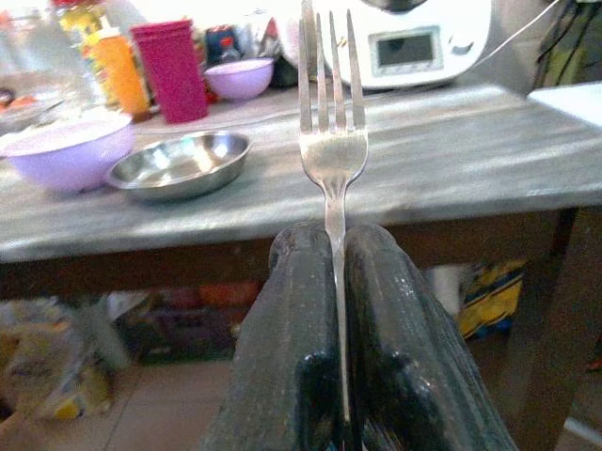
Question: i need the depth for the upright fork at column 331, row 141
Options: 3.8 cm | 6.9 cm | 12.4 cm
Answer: 12.4 cm

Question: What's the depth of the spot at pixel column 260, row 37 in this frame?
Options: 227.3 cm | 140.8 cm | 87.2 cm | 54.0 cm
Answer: 87.2 cm

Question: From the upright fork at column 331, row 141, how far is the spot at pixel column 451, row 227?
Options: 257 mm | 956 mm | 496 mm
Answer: 257 mm

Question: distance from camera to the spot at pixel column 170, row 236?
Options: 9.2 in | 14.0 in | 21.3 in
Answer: 14.0 in

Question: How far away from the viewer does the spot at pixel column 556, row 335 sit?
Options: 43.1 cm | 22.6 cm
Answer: 43.1 cm

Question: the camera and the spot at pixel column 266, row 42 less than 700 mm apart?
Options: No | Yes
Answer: No

